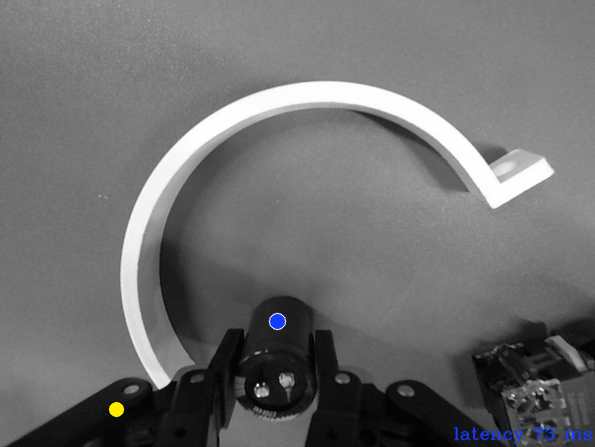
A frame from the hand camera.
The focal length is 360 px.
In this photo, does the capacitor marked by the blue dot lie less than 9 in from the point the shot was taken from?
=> yes
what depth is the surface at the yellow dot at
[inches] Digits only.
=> 3.9
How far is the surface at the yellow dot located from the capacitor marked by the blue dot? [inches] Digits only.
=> 2.5
